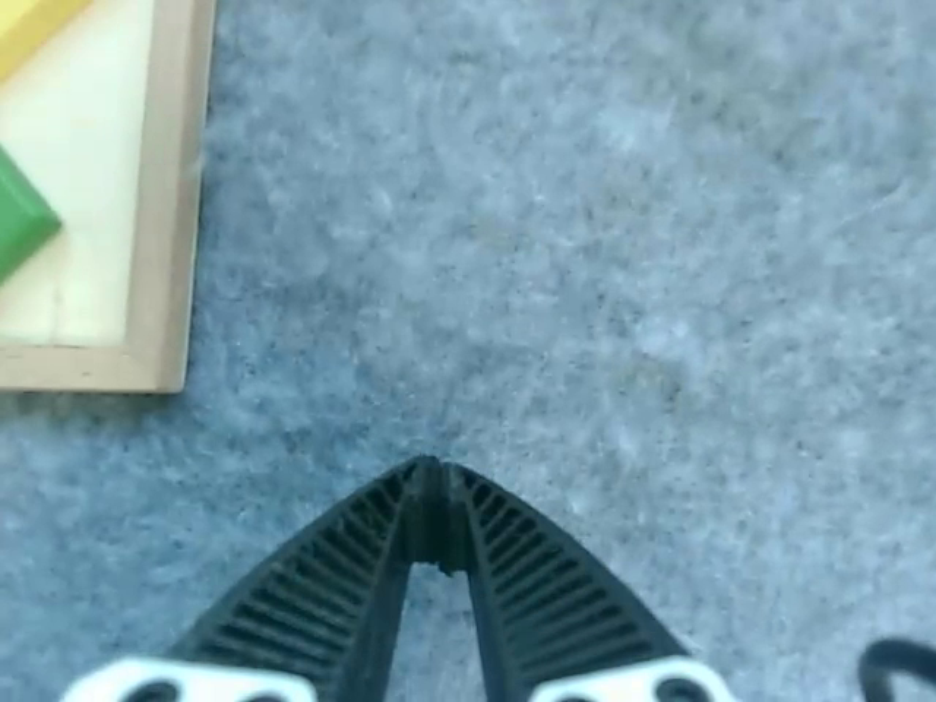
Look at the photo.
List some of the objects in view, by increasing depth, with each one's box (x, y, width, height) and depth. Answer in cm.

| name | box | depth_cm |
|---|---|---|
| green block | [0, 148, 61, 136] | 13.9 |
| wooden tray | [0, 0, 215, 392] | 14.8 |

